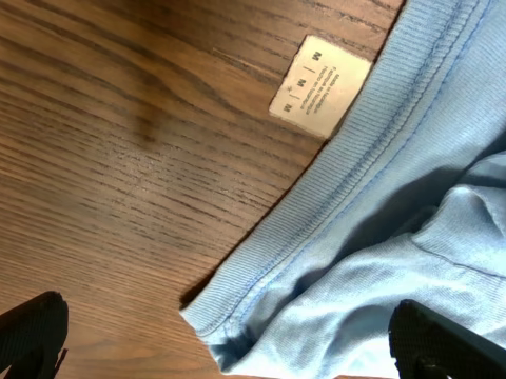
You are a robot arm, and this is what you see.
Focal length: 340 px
In a 1x2 grid whose cells are indexed by increasing x, which cell contains the blue cloth at pixel (421, 216), column 1 or column 0? Column 1
Where would you grab the blue cloth at pixel (421, 216), its left or right side, to pull it in toward the middle of the image? Left
